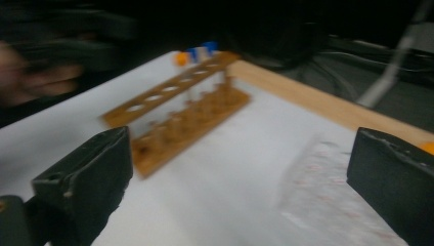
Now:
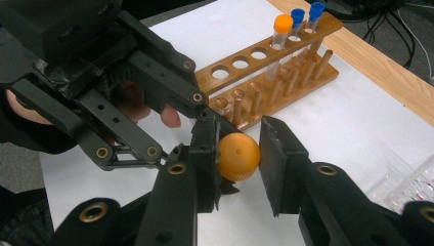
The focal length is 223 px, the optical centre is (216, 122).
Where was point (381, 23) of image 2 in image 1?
[305, 68]
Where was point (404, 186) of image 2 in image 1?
[299, 161]
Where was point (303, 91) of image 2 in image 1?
[222, 115]
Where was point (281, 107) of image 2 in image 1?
[205, 131]
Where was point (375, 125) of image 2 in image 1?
[287, 130]
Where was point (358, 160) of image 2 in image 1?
[278, 161]
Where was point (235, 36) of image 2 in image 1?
hidden
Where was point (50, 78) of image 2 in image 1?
out of view
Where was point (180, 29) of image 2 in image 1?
[113, 88]
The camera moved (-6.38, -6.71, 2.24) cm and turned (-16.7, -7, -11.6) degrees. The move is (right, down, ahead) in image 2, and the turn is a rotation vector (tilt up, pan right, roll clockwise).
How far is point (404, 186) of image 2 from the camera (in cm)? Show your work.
Same point in image 1: (299, 161)
Lens distortion: small
Without the rotation = (299, 161) rotated by (16.7, 7, 11.6) degrees = (326, 115)
Shift in x = 326 − 404 = -78 px
Pixels from centre = 326 − 216 = 110 px
Depth = (focal length × move right − pixels from centre × move ahead) ÷ shift = (223 × (-6.38) − 110 × 2.24) ÷ (-78) = (-1422.74 − 246.4) ÷ (-78) = -1669.14 ÷ (-78) = 21.4 cm
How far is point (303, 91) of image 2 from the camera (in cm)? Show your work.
Same point in image 1: (222, 115)
Lens distortion: small
Without the rotation = (222, 115) rotated by (16.7, 7, 11.6) degrees = (259, 52)
Shift in x = 259 − 303 = -44 px
Pixels from centre = 259 − 216 = 43 px
Depth = (focal length × move right − pixels from centre × move ahead) ÷ shift = (223 × (-6.38) − 43 × 2.24) ÷ (-44) = (-1422.74 − 96.32) ÷ (-44) = -1519.06 ÷ (-44) = 34.5 cm
